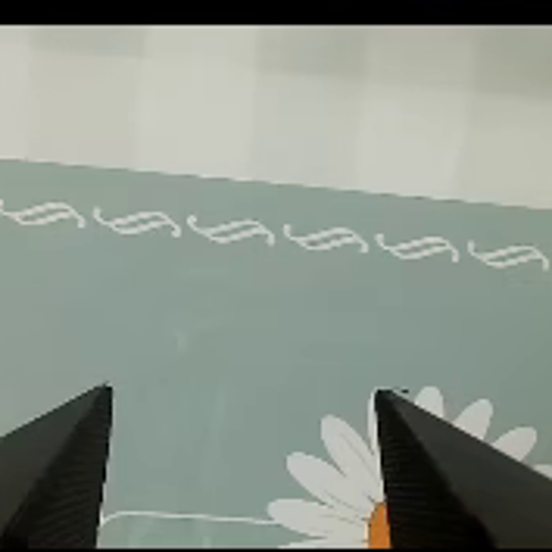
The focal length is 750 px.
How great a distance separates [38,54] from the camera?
10.33 inches

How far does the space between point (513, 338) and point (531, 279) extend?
24 millimetres

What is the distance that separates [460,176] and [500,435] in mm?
103

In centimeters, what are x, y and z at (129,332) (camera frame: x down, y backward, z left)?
(2.1, -27.8, 5.5)

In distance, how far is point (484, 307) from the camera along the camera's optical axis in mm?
288

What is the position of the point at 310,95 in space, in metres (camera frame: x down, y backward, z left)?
(-0.065, -0.272, -0.012)

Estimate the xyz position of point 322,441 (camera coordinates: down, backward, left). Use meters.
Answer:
(0.064, -0.289, -0.018)

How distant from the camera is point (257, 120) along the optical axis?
10.69 inches

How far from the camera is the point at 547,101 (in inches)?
11.01

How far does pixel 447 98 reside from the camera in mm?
277

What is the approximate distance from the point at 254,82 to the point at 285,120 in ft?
0.06

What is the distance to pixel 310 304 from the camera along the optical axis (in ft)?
0.93

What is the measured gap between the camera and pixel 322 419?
288 millimetres

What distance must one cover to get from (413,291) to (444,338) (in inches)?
0.88

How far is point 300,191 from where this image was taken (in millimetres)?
276

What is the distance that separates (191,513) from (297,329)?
0.08 m

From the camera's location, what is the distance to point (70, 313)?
275mm

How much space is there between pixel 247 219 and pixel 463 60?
0.10 metres
